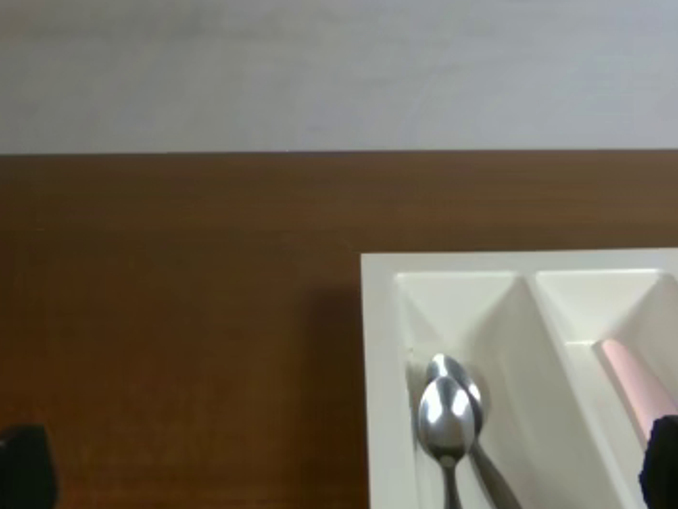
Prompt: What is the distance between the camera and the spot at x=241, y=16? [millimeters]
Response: 552 mm

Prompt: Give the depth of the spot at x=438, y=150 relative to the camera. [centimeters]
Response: 61.0 cm

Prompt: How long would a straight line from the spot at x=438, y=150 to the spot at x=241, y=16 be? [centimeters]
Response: 22.4 cm

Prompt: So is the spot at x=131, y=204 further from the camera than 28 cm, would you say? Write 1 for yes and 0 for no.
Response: 1

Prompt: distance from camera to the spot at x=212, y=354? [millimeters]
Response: 369 mm

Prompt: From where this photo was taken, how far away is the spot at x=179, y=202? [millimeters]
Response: 532 mm

